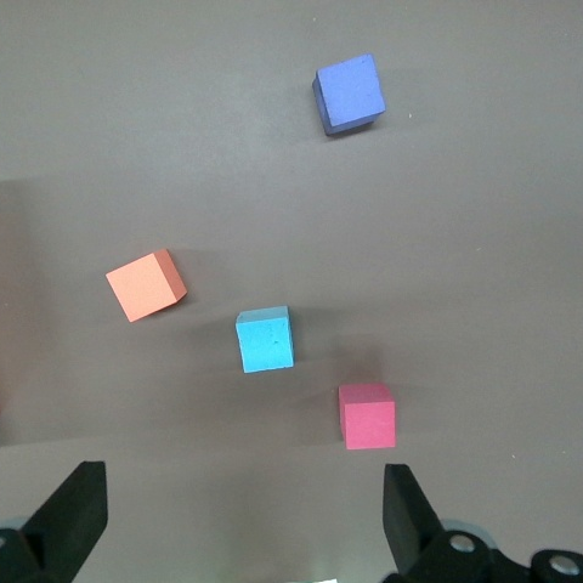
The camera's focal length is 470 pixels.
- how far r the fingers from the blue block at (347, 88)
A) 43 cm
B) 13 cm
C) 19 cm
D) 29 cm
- A
